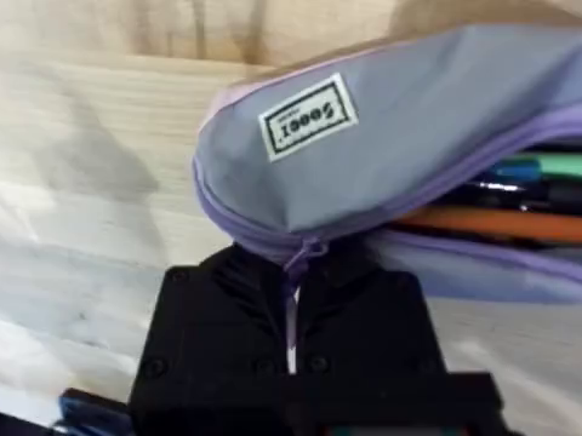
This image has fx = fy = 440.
depth from camera for the spot at pixel (130, 30)
(in metres) A rough figure will do. Reply in plain English.

0.23 metres, roughly.

Compute the norm of the vector from the orange pen seen at (500, 224) to the spot at pixel (125, 218). (in metres) A rough figure will do. Reply in plain English.

Somewhere around 0.22 metres.

Tell me the distance from the viewpoint to the spot at pixel (141, 321). (in metres) A rough figure will do. Reply in plain English.

About 0.33 metres.

